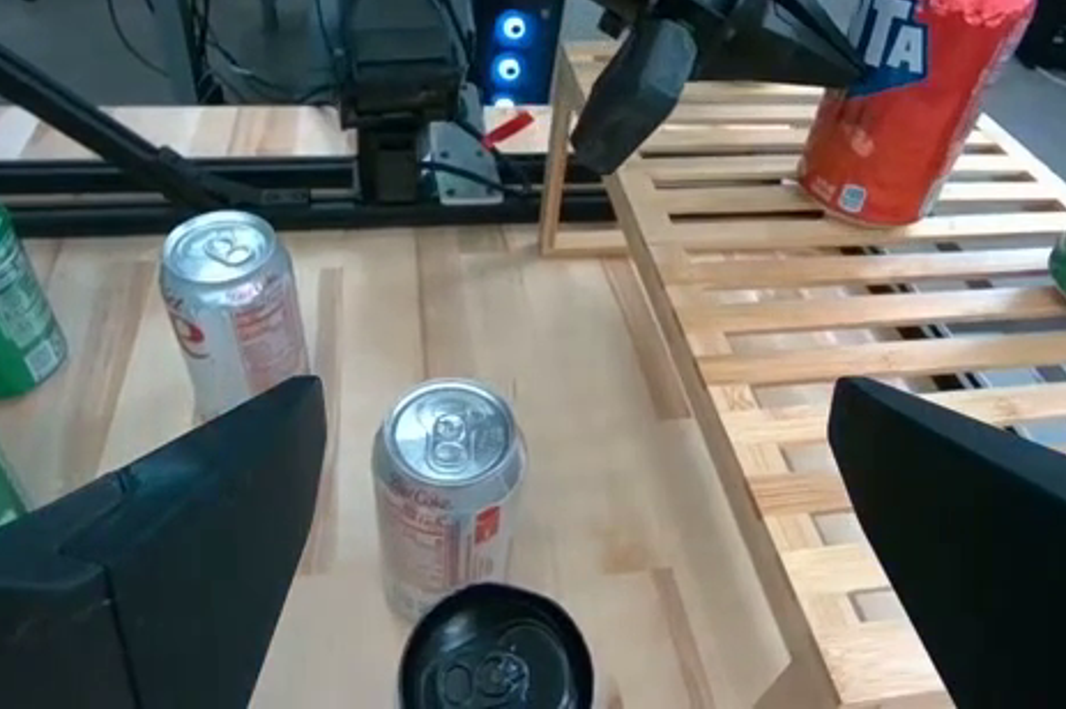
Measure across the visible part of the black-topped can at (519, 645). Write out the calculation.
Physical size ≈ 5.1 cm
Opposite edges: (406, 645), (585, 645)
Size in pixels = 585 − 406 = 179 px
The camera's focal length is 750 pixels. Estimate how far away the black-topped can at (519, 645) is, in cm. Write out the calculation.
Depth = focal length × physical size ÷ size in pixels = 750 × 5.1 ÷ 179 = 21.4 cm
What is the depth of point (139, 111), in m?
0.675
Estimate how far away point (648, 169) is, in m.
0.380
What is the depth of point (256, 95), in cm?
176.9
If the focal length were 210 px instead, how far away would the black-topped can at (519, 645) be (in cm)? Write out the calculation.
Depth = focal length × physical size ÷ size in pixels = 210 × 5.1 ÷ 179 = 6.0 cm
